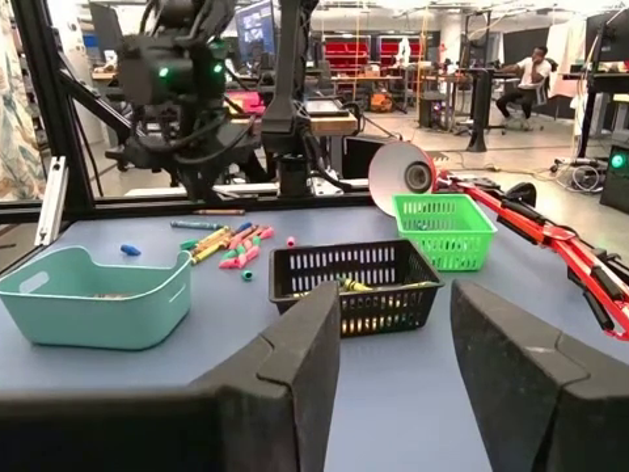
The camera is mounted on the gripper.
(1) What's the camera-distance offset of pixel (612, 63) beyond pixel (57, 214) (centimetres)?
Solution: Estimated 259.9cm.
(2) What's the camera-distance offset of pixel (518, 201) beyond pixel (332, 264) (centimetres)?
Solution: Estimated 19.3cm.
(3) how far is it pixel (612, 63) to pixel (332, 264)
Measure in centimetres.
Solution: About 401.6cm.
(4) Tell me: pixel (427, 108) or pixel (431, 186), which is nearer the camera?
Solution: The closer one is pixel (431, 186).
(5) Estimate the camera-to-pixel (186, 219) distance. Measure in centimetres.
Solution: The camera is 73.9cm from pixel (186, 219).
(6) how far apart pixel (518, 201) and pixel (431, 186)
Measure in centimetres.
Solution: About 13.9cm.
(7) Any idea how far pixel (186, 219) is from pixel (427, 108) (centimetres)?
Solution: 417.2cm or so.
